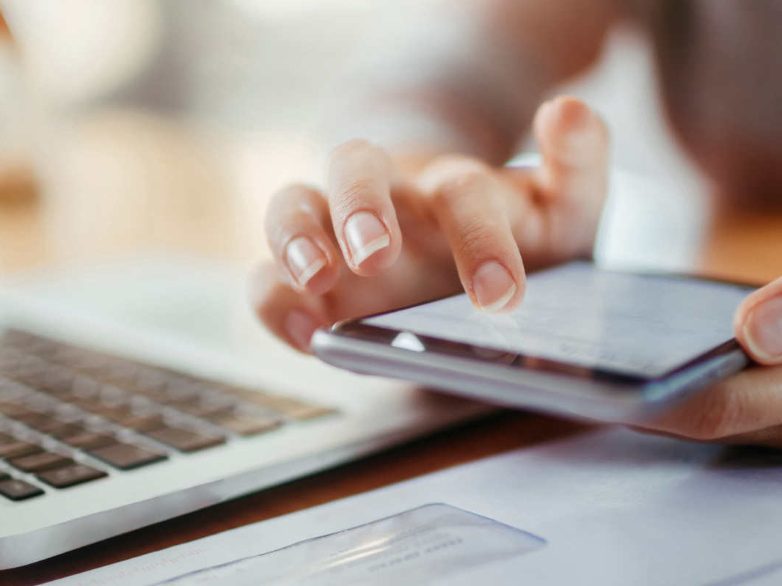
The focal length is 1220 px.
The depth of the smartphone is 0.263 metres.
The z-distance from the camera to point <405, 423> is 0.320 metres.
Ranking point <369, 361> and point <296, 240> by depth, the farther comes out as point <296, 240>.
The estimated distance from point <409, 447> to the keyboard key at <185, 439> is 0.060 metres.
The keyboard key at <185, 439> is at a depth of 0.306 metres.
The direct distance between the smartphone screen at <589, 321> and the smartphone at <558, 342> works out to 0.026 metres.
